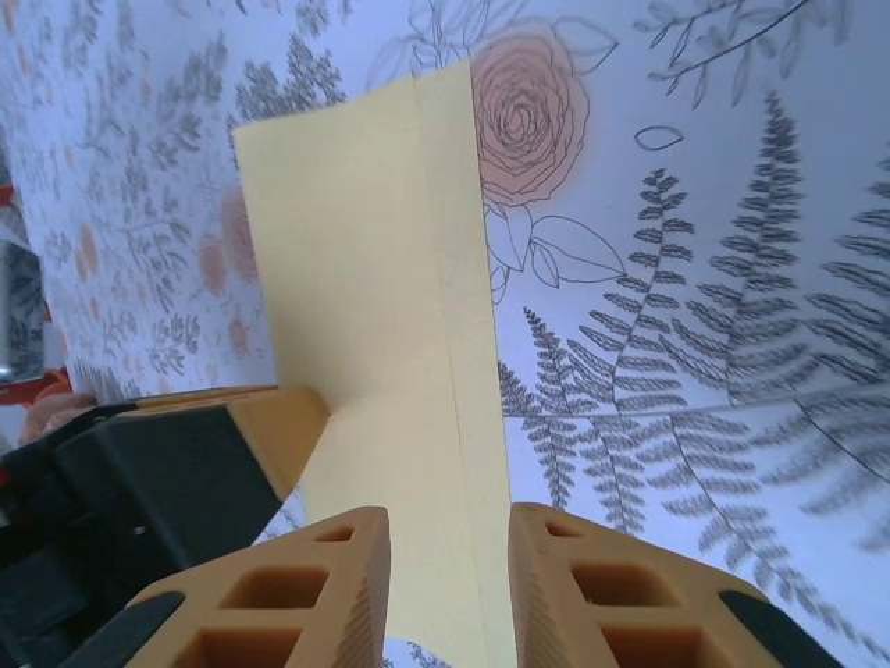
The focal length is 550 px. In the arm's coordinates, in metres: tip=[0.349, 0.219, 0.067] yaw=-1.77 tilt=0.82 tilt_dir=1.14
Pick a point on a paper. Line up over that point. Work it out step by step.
Paper: at (369, 233)
Going straight down, the gripper lands at: (611, 432)
Gap right in the picture ≈ -0.087 m
Gap up in the picture ≈ 0.040 m
Picture right, in the arm's axes = (cos(yaw), sin(yaw)) = (cos(-1.77), sin(-1.77)) = (-0.198, -0.980)
Picture up, in the arm's axes = (-sin(yaw), cos(yaw)) = (0.980, -0.198)
Move = gap right · picture right + gap up · picture up = -0.087 · (-0.198, -0.980) + 0.040 · (0.980, -0.198) = (0.056, 0.077) m
New position = tip + move = (0.349, 0.219) + (0.056, 0.077) = (0.405, 0.296) m
Distance to move = √(0.056² + 0.077²) = 0.095 m
Lined up already (within 0.02 m)? 0.095 ≥ 0.02, so no
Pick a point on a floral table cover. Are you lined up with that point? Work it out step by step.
Floral table cover: at (684, 153)
Going straight down, the gripper lands at: (611, 432)
Gap right in the picture ≈ 0.011 m
Gap up in the picture ≈ 0.062 m
Picture right, in the arm's axes = (cos(yaw), sin(yaw)) = (cos(-1.77), sin(-1.77)) = (-0.198, -0.980)
Picture up, in the arm's axes = (-sin(yaw), cos(yaw)) = (0.980, -0.198)
Move = gap right · picture right + gap up · picture up = 0.011 · (-0.198, -0.980) + 0.062 · (0.980, -0.198) = (0.059, -0.023) m
New position = tip + move = (0.349, 0.219) + (0.059, -0.023) = (0.408, 0.196) m
Distance to move = √(0.059² + (-0.023)²) = 0.063 m
Lined up (within 0.02 m)? 0.063 ≥ 0.02, so no
